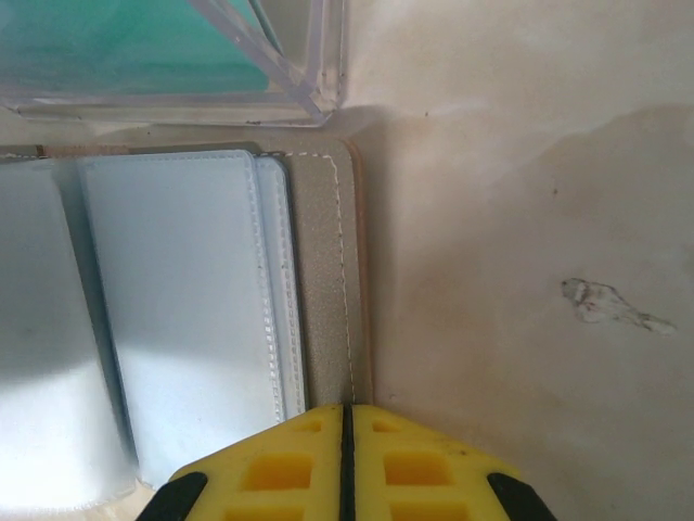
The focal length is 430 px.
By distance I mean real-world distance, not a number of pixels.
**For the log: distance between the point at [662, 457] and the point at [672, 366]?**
1.6 cm

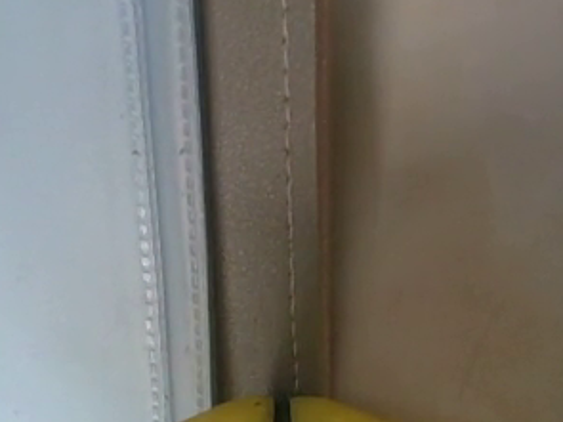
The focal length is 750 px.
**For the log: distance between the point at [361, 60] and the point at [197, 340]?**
3.9 cm

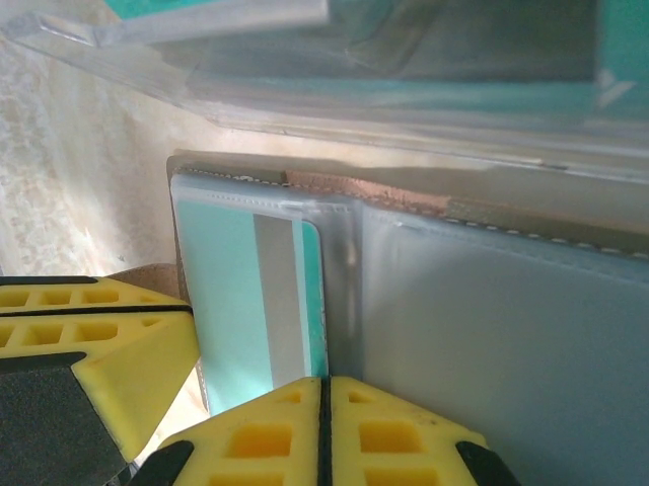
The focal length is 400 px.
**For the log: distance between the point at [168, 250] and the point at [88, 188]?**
8.1 cm

